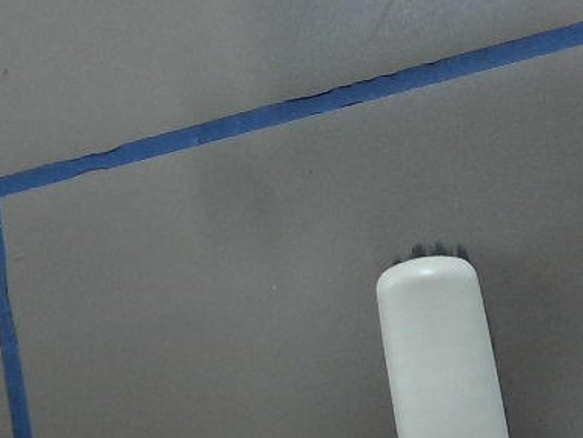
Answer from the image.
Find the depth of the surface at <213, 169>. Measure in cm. Around 34.4 centimeters
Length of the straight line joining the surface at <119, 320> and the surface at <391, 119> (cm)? Around 16.1 centimeters
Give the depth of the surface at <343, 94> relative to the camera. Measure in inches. Around 12.9 inches
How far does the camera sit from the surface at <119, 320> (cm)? Around 35.3 centimeters
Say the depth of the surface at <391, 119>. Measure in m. Around 0.322 meters
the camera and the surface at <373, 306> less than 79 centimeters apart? Yep
